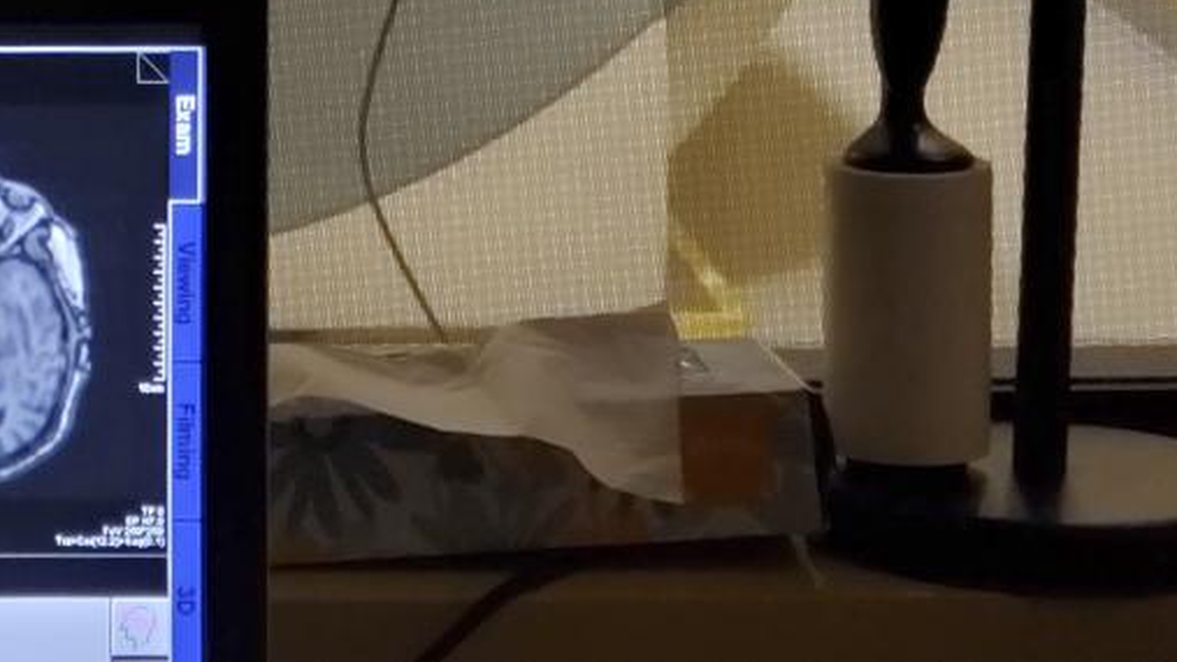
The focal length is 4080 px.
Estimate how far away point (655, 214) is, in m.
1.495
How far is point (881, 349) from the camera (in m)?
1.374
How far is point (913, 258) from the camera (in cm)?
136.0
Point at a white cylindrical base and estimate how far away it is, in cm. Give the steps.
Position in the image: (911, 314)
Edges: (911, 175), (911, 463)
Span in pixels = 463 - 175 = 288 px
Actual span ≈ 9.7 cm
Distance from the camera = focal length × actual span / span in pixels = 4080 × 9.7 / 288 = 137.4 cm
